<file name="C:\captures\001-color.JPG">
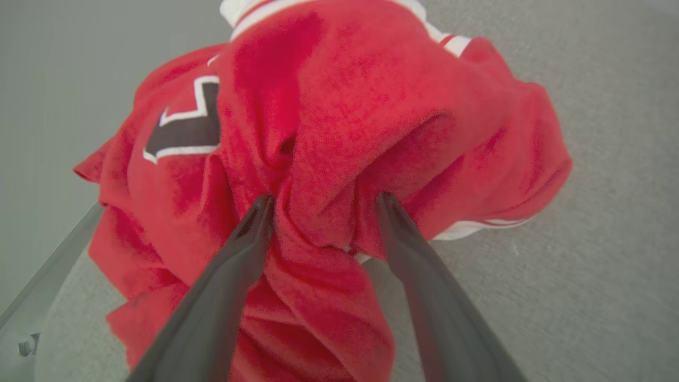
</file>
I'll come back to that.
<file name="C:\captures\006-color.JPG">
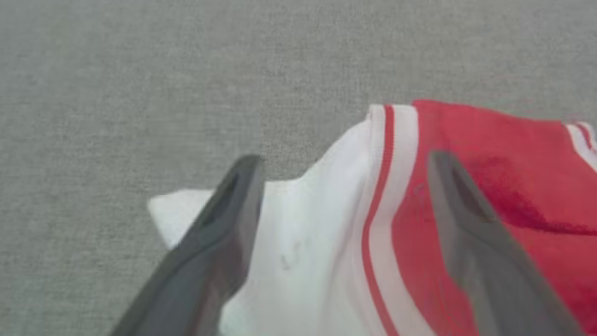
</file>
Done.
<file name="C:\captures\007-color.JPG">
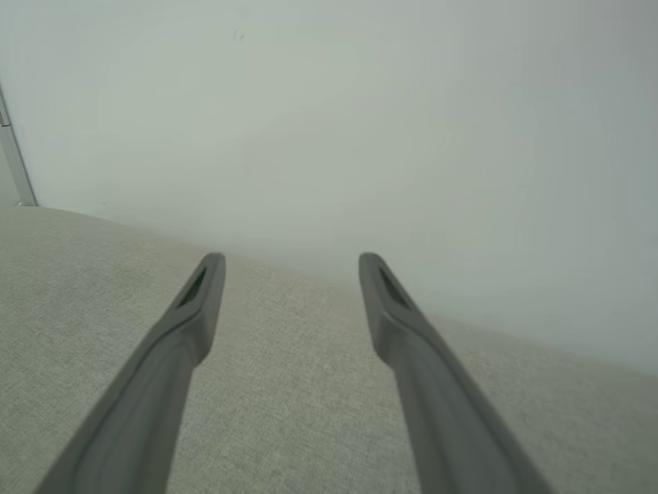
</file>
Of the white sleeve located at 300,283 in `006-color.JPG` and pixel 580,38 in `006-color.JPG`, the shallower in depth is the white sleeve located at 300,283 in `006-color.JPG`.
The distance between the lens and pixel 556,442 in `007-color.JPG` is 22.0 cm.
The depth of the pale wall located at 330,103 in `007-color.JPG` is 45.2 cm.
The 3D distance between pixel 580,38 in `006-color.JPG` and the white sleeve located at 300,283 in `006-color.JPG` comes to 21.5 cm.
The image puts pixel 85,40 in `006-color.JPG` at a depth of 24.8 cm.
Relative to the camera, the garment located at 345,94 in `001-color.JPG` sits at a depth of 8.3 cm.
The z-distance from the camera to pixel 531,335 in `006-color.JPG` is 5.9 cm.
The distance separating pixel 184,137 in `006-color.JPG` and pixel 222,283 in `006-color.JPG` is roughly 13.5 cm.
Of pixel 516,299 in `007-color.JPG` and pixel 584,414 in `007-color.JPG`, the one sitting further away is pixel 516,299 in `007-color.JPG`.
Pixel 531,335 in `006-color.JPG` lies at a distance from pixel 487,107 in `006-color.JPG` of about 16.3 cm.
